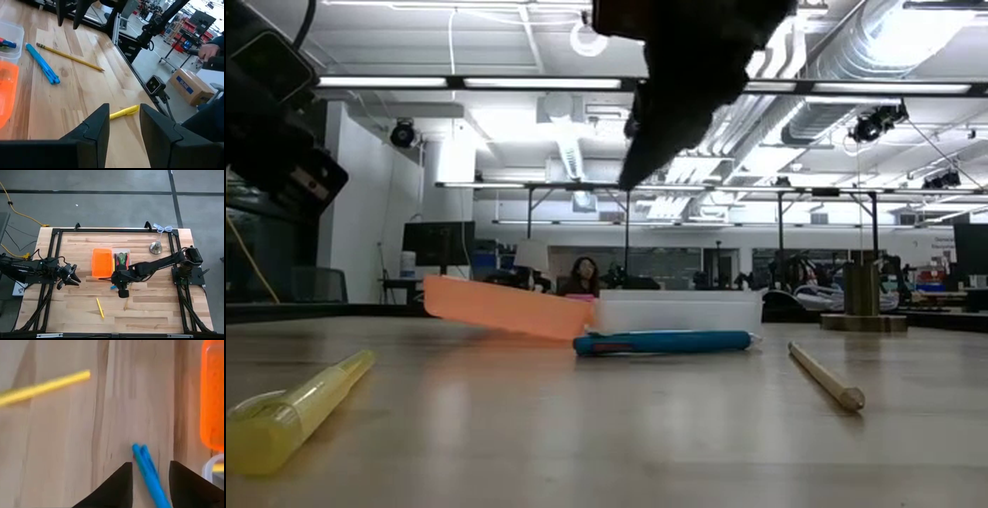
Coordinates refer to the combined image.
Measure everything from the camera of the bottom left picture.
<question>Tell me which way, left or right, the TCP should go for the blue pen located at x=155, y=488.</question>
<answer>right</answer>
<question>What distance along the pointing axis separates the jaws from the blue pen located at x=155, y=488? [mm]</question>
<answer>~72 mm</answer>
